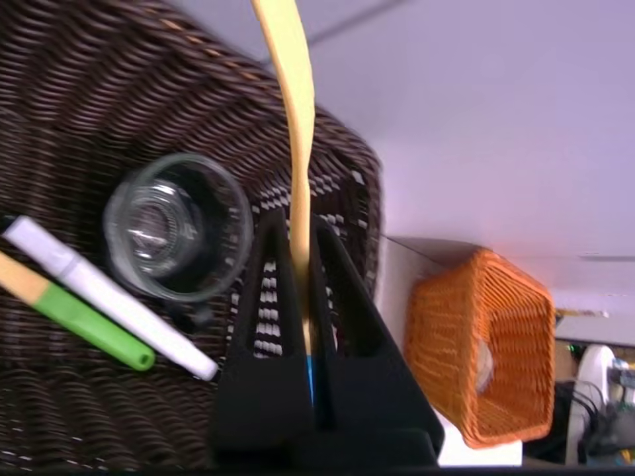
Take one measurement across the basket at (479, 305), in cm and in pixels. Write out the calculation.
Real size: about 19.2 cm
Edge pixels: (479, 250), (479, 447)
Apparent size = 447 - 250 = 197 px
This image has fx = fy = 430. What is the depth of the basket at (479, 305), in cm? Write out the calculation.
Distance from the camera = focal length * real size / apparent size = 430 * 19.2 / 197 = 41.9 cm
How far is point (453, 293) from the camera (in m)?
0.432
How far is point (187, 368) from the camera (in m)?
0.271
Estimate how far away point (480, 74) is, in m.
0.192
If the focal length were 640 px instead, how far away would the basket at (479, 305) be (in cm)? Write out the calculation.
Distance from the camera = focal length * real size / apparent size = 640 * 19.2 / 197 = 62.4 cm
